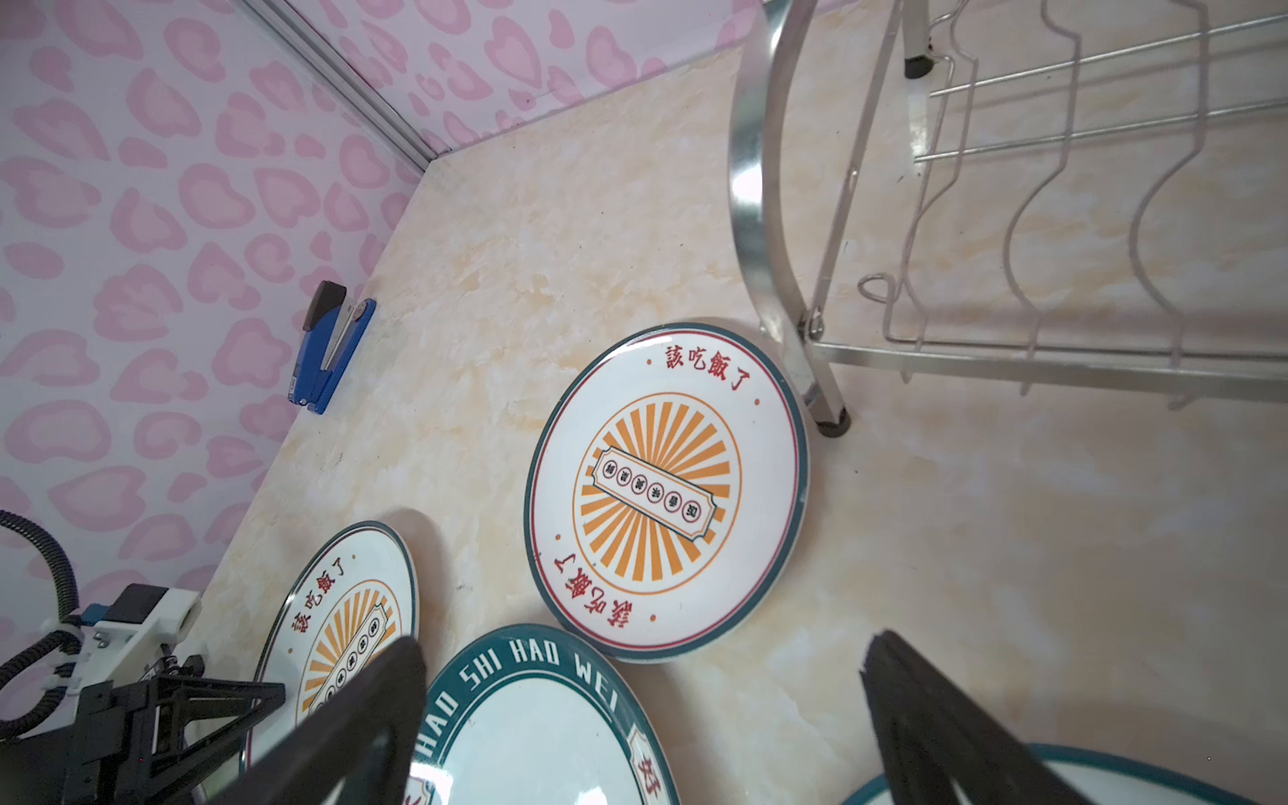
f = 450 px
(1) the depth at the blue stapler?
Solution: About 56.3 cm
